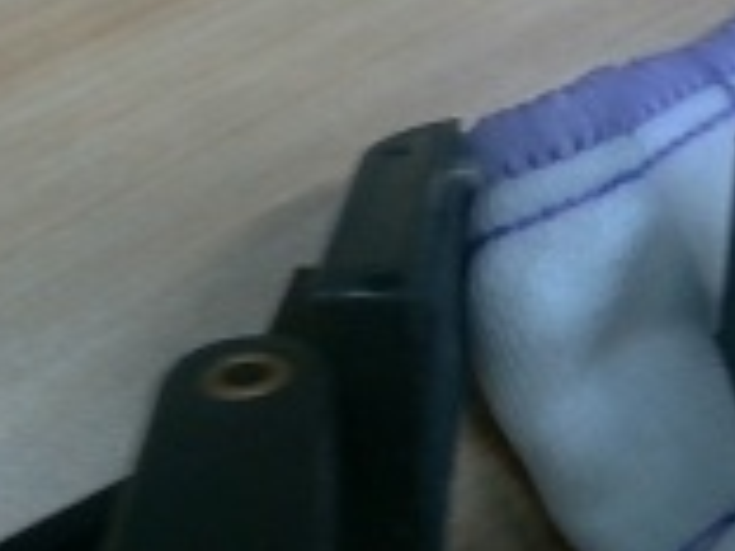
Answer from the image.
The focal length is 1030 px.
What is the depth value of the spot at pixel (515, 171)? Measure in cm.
Around 10.1 cm

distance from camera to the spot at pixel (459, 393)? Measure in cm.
Around 9.0 cm

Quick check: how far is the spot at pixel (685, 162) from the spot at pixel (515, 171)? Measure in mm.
Around 18 mm

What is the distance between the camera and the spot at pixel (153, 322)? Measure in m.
Around 0.110 m

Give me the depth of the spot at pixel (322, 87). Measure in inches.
Around 4.8 in

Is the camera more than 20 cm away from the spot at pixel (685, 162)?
Nope

